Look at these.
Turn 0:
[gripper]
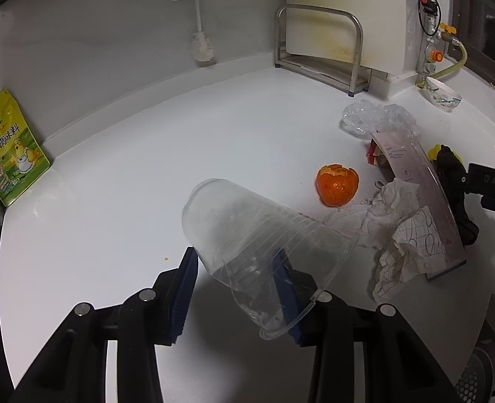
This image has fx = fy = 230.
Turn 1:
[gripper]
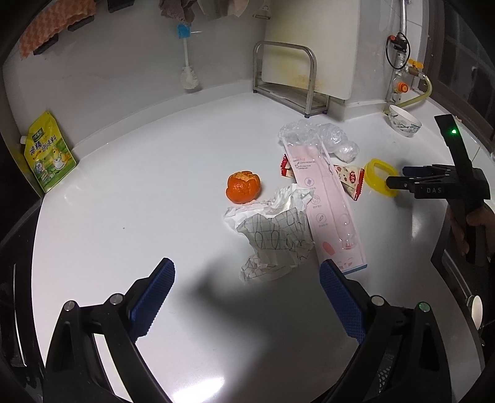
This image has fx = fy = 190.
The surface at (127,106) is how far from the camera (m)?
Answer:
About 0.337 meters.
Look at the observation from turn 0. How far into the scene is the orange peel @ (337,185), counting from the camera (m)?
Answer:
About 0.185 meters from the camera.
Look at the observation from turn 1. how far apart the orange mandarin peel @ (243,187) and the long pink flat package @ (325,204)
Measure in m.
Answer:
Roughly 0.095 meters.
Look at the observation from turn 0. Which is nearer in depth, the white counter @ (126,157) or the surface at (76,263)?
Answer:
The surface at (76,263), by the look of it.
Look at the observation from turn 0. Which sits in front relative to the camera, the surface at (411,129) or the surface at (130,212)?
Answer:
The surface at (130,212) is nearer.
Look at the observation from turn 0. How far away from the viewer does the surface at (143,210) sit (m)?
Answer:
Roughly 0.208 meters from the viewpoint.
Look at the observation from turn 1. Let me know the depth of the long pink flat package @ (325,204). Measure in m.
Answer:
That's 0.200 meters.
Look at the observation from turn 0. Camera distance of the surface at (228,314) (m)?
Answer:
It's roughly 0.146 meters from the lens.
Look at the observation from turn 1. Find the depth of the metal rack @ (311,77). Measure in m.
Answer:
0.307 meters, roughly.
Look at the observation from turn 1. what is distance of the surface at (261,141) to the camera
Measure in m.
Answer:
About 0.320 meters from the camera.
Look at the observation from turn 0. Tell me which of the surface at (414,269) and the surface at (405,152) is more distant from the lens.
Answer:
The surface at (405,152), it's more distant.
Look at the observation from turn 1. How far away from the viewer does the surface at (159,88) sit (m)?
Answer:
I'd say 0.355 meters.
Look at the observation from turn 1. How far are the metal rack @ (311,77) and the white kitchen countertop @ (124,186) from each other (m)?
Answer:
It comes to 0.408 meters.
